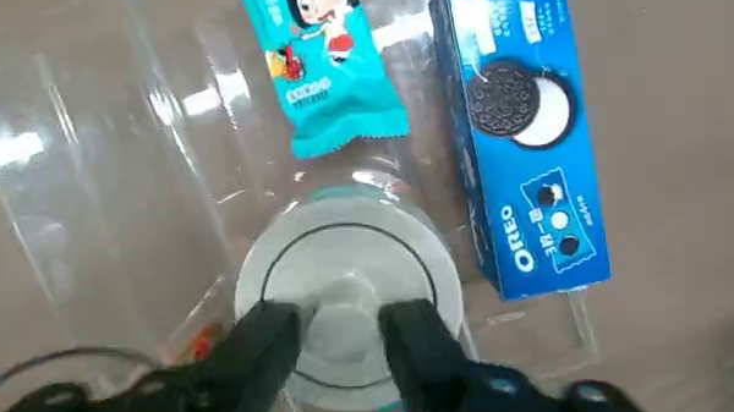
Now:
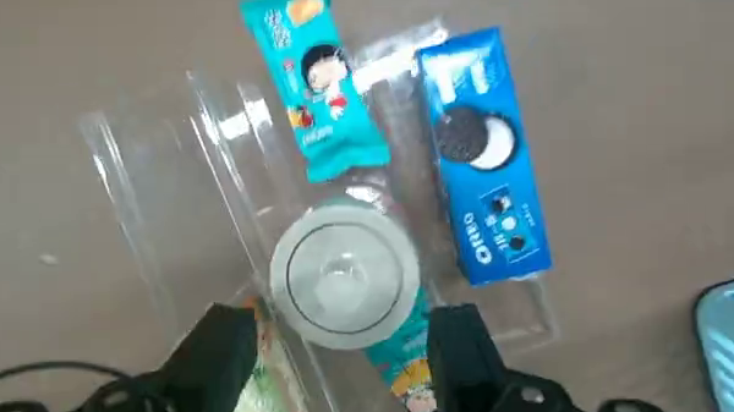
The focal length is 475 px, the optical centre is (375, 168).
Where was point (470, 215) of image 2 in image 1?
[508, 209]
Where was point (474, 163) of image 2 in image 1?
[518, 137]
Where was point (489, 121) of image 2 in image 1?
[541, 82]
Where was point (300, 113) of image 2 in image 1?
[284, 58]
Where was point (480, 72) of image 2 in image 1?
[531, 13]
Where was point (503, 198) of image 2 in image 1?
[554, 186]
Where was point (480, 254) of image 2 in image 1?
[519, 260]
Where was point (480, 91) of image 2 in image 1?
[530, 38]
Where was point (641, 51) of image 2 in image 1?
[715, 3]
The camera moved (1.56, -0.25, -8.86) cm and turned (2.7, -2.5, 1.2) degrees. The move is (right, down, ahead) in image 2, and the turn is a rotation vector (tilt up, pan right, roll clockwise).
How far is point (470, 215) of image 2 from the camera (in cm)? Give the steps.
In image 1: (508, 209)
Lens distortion: small
Without the rotation = (508, 209) rotated by (-2.7, 2.5, -1.2) degrees = (532, 229)
Disparity in x = 532 - 470 = 62 px
Pixels from centre = 532 - 375 = 157 px
Depth = (focal length * move right - pixels from centre * move ahead) / disparity = (475 * 1.56 - 157 * (-8.86)) / 62 = (741 - (-1391.02)) / 62 = 2132.02 / 62 = 34.4 cm
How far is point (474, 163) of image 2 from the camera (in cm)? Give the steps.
In image 1: (518, 137)
Lens distortion: small
Without the rotation = (518, 137) rotated by (-2.7, 2.5, -1.2) degrees = (540, 156)
Disparity in x = 540 - 474 = 66 px
Pixels from centre = 540 - 375 = 165 px
Depth = (focal length * move right - pixels from centre * move ahead) / disparity = (475 * 1.56 - 165 * (-8.86)) / 66 = (741 - (-1461.9)) / 66 = 2202.9 / 66 = 33.4 cm
